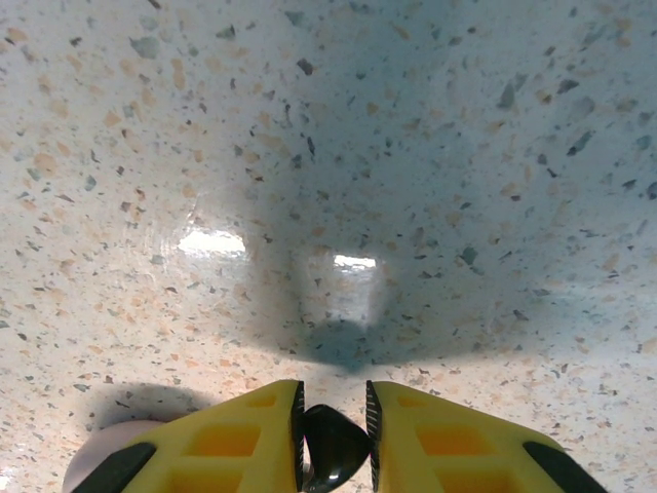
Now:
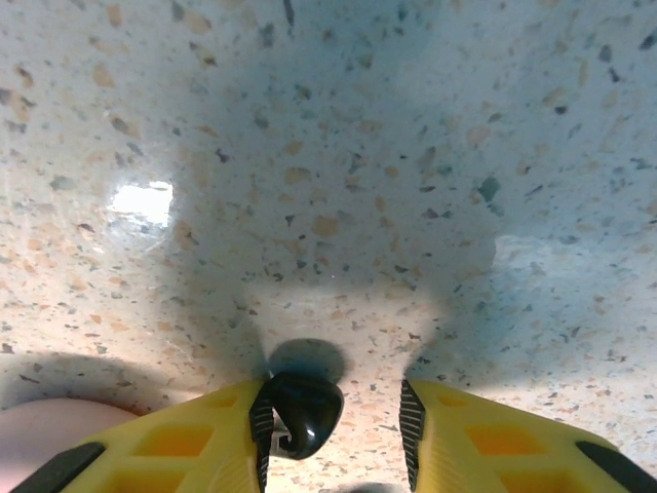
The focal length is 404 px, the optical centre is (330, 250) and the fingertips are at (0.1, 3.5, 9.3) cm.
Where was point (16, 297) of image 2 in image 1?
[119, 340]
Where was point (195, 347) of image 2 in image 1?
[248, 380]
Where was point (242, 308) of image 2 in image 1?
[284, 349]
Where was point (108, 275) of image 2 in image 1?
[185, 324]
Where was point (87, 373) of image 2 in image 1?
[165, 400]
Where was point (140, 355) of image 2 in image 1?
[205, 386]
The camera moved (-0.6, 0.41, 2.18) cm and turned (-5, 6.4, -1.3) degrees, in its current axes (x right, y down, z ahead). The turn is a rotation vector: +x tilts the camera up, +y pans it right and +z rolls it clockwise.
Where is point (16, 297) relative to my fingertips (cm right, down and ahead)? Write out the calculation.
Match in image 1: (119, 340)
Lens distortion: small
With the camera's turn undone = (119, 340) rotated by (5, -6.4, 1.3) degrees = (60, 303)
Shift in x = 60 - 16 = 44 px
Pixels from centre = 60 - 330 = -270 px
Depth = (focal length * move right - pixels from centre * move ahead) / shift = (404 * (-0.6) - (-270) * 2.18) / 44 = (-242.4 - (-588.6)) / 44 = 346.2 / 44 = 7.9 cm
Right of the camera = (x - centre x) * depth / focal length = (16 - 330) * 7.9 / 404 = -6.1 cm
Down from the camera = (y - centre y) * depth / focal length = (297 - 250) * 7.9 / 404 = 0.9 cm
From the fingertips = (right, down, depth) - fingertips = (-6.1, 0.9, 7.9) - (0.1, 3.5, 9.3) = (-6.2, -2.6, -1.4) cm
Would closing now pinch that exact spot? no
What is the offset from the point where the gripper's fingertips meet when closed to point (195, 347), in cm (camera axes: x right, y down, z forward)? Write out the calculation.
Match in image 1: (248, 380)
Lens distortion: small
With the camera's turn undone = (248, 380) rotated by (5, -6.4, 1.3) degrees = (200, 343)
Shift in x = 200 - 195 = 5 px, too small to triangulate
Estimated depth: about 8.5 cm
Right of the camera = (x - centre x) * depth / focal length = (195 - 330) * 8.5 / 404 = -2.8 cm
Down from the camera = (y - centre y) * depth / focal length = (347 - 250) * 8.5 / 404 = 2.0 cm
From the fingertips = (right, down, depth) - fingertips = (-2.8, 2.0, 8.5) - (0.1, 3.5, 9.3) = (-2.9, -1.5, -0.8) cm
Would closing now pinch that exact spot? maybe
